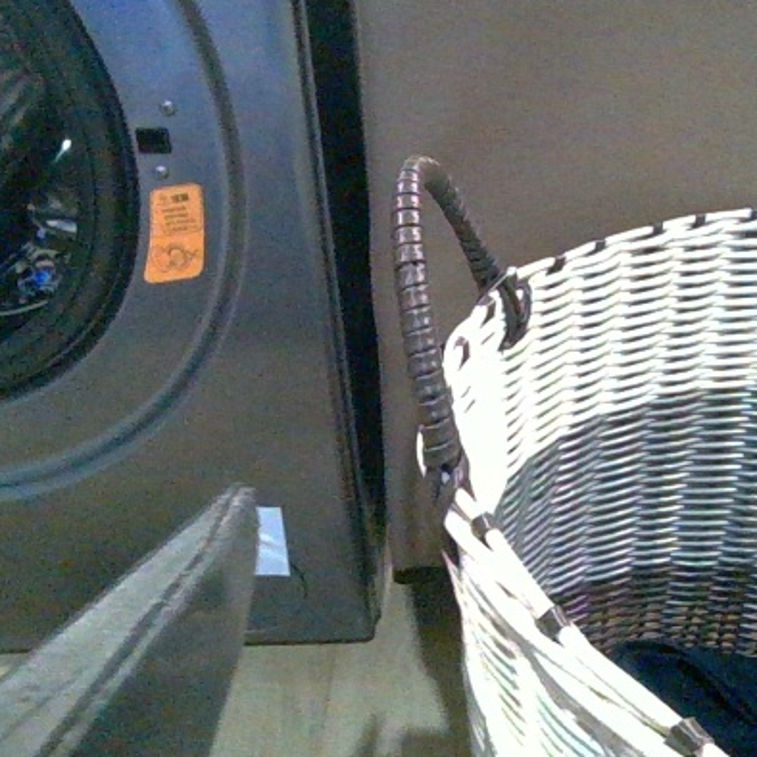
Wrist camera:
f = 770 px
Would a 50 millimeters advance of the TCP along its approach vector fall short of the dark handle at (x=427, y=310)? yes
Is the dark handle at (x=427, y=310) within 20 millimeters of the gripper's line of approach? no
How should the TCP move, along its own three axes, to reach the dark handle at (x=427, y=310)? left 17 millimeters, then down 36 millimeters, then forward 117 millimeters
